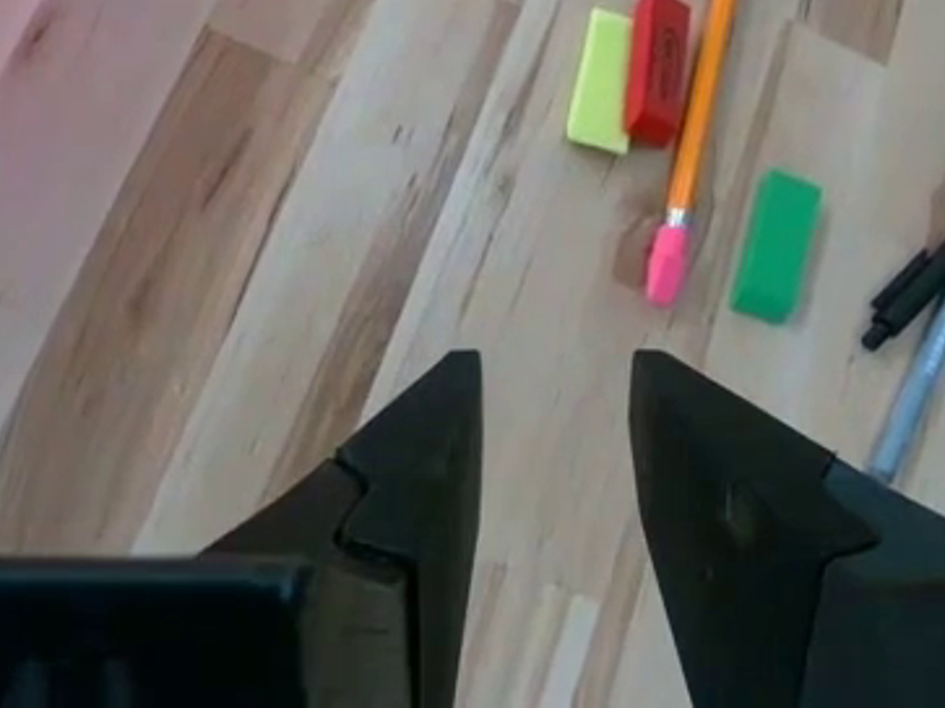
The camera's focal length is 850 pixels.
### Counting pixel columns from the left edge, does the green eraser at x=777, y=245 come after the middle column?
yes

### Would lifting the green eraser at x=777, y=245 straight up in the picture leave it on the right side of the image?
yes

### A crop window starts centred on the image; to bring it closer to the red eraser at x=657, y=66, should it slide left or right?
right

